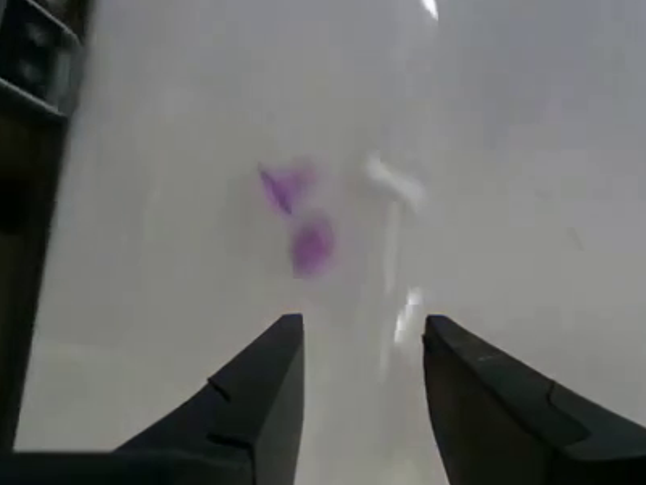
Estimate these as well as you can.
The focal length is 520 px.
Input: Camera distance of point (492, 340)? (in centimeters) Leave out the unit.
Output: 18.6
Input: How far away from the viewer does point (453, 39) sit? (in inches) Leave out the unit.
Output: 8.5
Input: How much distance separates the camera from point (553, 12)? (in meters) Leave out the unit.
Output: 0.209
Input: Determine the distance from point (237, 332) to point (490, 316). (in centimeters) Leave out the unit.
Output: 9.8
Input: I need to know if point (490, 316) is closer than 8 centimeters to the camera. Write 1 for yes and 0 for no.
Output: 0
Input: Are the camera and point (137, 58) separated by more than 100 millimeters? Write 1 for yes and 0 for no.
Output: 1
